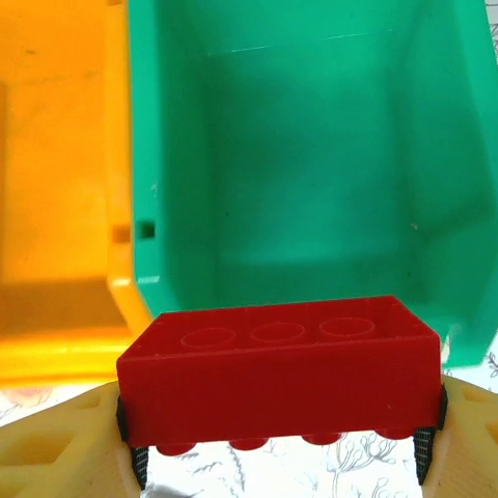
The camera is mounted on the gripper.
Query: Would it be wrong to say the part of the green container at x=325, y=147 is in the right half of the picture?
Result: no
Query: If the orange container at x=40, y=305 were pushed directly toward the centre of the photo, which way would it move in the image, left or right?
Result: right
